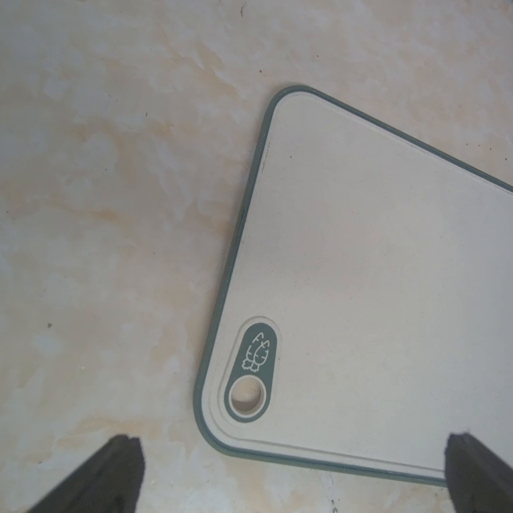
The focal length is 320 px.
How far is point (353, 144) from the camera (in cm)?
29.4
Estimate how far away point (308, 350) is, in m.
0.252
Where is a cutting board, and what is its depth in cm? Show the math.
Location: (401, 326)
Opposite edges: (385, 476), (432, 147)
Size in pixels = √((432 - 385)² + (476 - 147)²) = 332 px
True size ≈ 28.1 cm
Depth = focal length · true size / size in pixels = 320 · 28.1 / 332 = 27.1 cm
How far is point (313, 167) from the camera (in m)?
0.277
